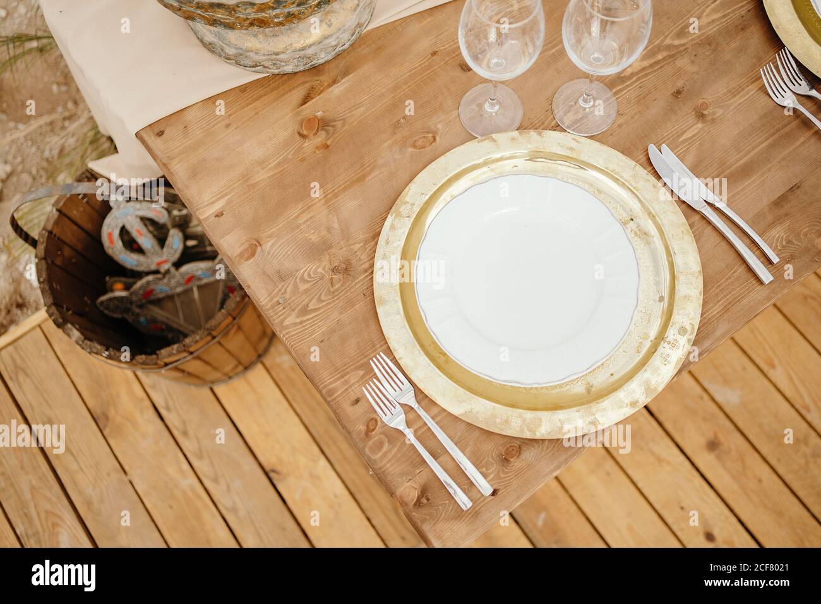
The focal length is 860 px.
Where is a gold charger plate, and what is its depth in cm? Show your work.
Position in the image: (642, 337)
Edge pixels: (376, 253), (698, 317)
Apparent size = √((698 − 376)² + (317 − 253)²) = 328 px
Physical size ≈ 33.4 cm
Distance = focal length × physical size ÷ apparent size = 860 × 33.4 ÷ 328 = 87.6 cm
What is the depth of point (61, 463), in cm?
147.4
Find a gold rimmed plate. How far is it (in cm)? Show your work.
Position in the image: (539, 283)
Edge pixels: (378, 246), (696, 320)
Apparent size = √((696 − 378)² + (320 − 246)²) = 326 px
Physical size ≈ 33.4 cm
Distance = focal length × physical size ÷ apparent size = 860 × 33.4 ÷ 326 = 88.1 cm
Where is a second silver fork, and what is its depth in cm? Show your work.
Position in the image: (410, 398)
Edge pixels: (374, 357), (490, 492)
Apparent size = √((490 − 374)² + (492 − 357)²) = 178 px
Physical size ≈ 17.9 cm
Distance = focal length × physical size ÷ apparent size = 860 × 17.9 ÷ 178 = 86.5 cm
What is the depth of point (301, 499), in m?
1.46
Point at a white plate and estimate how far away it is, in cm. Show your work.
Position in the image: (528, 279)
Edge pixels: (418, 254), (636, 304)
Apparent size = √((636 − 418)² + (304 − 254)²) = 224 px
Physical size ≈ 23.0 cm
Distance = focal length × physical size ÷ apparent size = 860 × 23.0 ÷ 224 = 88.3 cm
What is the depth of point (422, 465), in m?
0.86
